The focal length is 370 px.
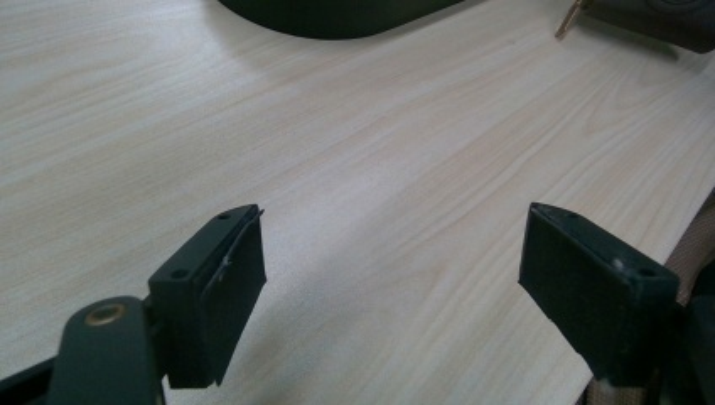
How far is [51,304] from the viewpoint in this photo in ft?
0.39

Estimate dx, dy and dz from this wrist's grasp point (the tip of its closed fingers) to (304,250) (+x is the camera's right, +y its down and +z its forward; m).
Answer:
(-0.031, 0.013, 0.034)

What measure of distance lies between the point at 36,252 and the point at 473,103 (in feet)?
0.69

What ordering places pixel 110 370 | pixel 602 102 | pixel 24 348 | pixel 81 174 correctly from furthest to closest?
pixel 602 102 > pixel 81 174 > pixel 24 348 > pixel 110 370

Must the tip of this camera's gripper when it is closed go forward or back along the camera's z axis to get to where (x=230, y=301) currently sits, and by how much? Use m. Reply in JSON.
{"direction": "back", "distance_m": 0.033}

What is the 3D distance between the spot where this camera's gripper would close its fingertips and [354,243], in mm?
42

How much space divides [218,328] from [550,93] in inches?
9.31

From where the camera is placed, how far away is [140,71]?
0.577 feet

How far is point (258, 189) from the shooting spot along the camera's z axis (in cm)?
15.6

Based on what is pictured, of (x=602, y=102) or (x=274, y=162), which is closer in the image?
(x=274, y=162)

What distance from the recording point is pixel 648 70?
26.7 centimetres

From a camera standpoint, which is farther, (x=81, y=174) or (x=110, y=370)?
(x=81, y=174)

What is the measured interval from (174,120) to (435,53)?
156 millimetres

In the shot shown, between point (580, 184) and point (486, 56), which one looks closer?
point (580, 184)

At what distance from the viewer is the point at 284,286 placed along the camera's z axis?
0.14 m

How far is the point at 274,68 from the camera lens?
0.636 feet

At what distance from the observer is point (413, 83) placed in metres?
0.21

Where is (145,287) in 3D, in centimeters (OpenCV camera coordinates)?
(-7.4, 3.0, 12.8)

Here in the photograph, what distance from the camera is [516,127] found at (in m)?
0.21

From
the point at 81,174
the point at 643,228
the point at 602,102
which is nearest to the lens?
the point at 81,174

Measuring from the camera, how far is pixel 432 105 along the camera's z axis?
203 millimetres

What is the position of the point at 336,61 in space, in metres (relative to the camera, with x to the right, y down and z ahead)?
(-0.011, -0.079, 0.206)

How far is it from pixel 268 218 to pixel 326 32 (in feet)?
0.40

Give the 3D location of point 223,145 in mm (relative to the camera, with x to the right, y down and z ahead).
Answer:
(-59, -25, 164)

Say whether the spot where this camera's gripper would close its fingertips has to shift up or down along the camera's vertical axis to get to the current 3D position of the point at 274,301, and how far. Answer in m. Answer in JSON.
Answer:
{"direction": "down", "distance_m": 0.030}

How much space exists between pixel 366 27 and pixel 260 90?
0.08m

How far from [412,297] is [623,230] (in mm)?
122
